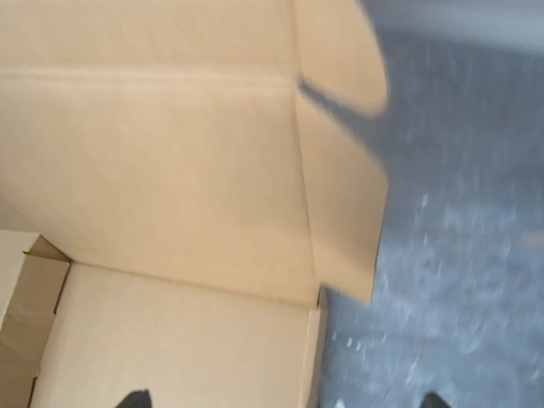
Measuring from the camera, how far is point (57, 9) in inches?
5.78

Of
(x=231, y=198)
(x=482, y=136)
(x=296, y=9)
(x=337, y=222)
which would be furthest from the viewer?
(x=482, y=136)

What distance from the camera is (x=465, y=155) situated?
0.309 metres

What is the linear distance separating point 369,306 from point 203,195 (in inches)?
6.61

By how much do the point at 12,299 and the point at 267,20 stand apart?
335 millimetres

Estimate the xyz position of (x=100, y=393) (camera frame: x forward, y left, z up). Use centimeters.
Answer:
(33.1, 15.8, -16.4)

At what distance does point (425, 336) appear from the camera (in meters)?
0.277

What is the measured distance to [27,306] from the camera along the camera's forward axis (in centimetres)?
33.6

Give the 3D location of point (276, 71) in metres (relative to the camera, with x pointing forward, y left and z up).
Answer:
(0.140, -0.002, 0.049)

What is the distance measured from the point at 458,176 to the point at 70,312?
393 mm

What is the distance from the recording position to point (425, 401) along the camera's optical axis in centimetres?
8.6

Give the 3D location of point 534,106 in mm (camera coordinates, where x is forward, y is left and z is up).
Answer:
(306, -234, 80)

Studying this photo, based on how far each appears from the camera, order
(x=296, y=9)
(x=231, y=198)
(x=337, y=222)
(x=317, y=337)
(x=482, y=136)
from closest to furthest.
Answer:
(x=296, y=9) → (x=337, y=222) → (x=231, y=198) → (x=317, y=337) → (x=482, y=136)

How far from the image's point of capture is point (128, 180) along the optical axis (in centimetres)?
23.1

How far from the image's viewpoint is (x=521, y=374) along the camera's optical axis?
0.254 m

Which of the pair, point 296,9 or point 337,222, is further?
point 337,222

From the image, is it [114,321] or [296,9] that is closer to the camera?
[296,9]

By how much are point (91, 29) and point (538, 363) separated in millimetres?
342

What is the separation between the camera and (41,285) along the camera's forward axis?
0.347 meters

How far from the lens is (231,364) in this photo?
0.309 metres

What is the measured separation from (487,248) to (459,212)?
35 mm

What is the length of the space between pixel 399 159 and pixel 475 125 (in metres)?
0.073

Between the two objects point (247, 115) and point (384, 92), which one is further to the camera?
point (247, 115)
